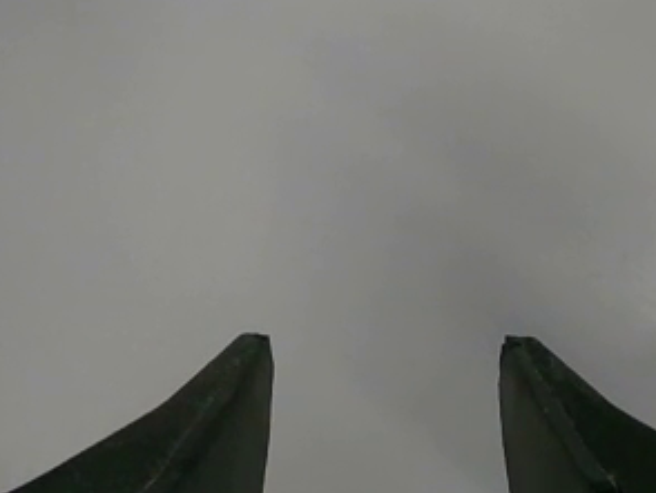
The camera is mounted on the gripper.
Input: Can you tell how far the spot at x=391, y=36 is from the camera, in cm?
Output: 38.9
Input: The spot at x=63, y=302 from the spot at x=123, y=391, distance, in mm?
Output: 59
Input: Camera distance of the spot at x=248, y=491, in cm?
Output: 12.7
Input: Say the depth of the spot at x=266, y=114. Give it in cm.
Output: 41.5
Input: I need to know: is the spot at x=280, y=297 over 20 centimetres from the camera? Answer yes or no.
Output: yes
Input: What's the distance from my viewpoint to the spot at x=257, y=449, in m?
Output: 0.135
